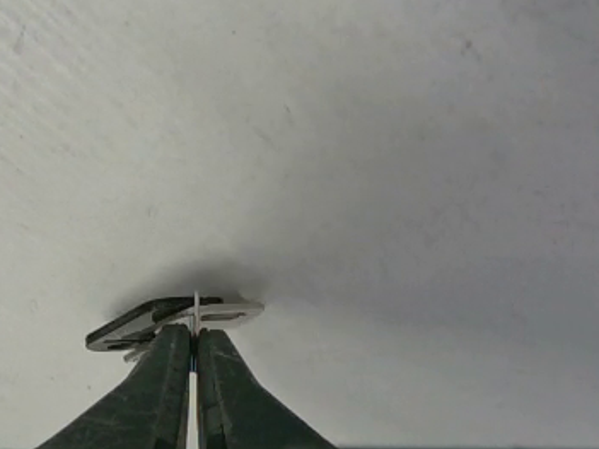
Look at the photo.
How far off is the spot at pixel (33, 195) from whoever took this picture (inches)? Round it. 6 in
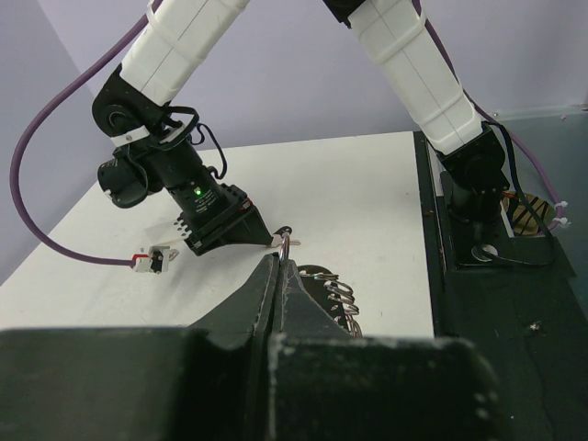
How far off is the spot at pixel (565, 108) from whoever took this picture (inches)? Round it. 26 in
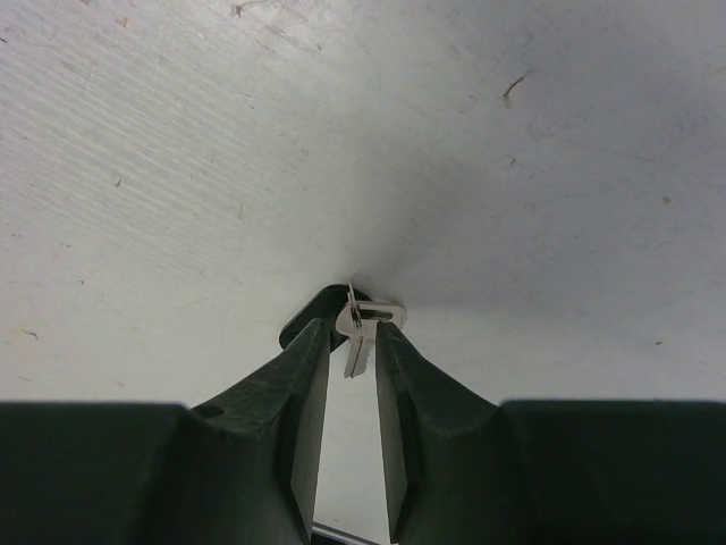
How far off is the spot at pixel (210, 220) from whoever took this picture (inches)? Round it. 6 in
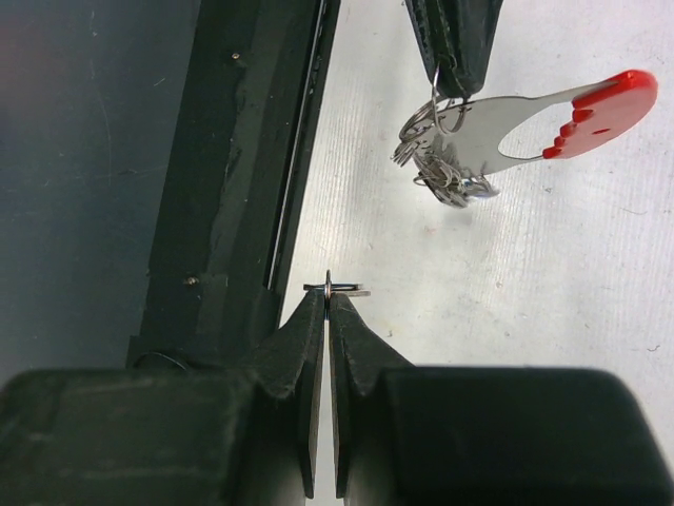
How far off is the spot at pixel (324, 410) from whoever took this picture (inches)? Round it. 15 in
